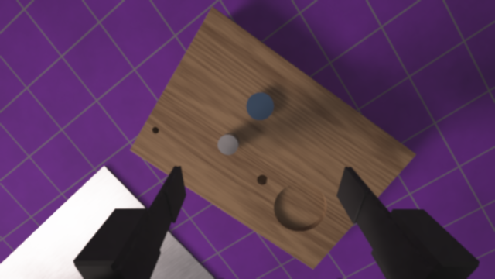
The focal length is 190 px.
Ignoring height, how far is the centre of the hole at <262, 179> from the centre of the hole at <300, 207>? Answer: Approx. 0.040 meters.
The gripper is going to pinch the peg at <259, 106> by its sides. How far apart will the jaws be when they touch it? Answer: Approx. 0.020 meters.
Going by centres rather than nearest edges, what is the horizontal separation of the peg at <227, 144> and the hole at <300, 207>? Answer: Approx. 0.080 meters.
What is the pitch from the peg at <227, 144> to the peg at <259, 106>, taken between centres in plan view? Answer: Approx. 0.036 meters.
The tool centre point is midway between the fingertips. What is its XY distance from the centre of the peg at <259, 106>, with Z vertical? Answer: Approx. 0.046 meters.
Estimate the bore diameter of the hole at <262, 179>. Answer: Approx. 0.009 meters.
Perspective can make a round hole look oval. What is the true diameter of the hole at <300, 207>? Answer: Approx. 0.044 meters.
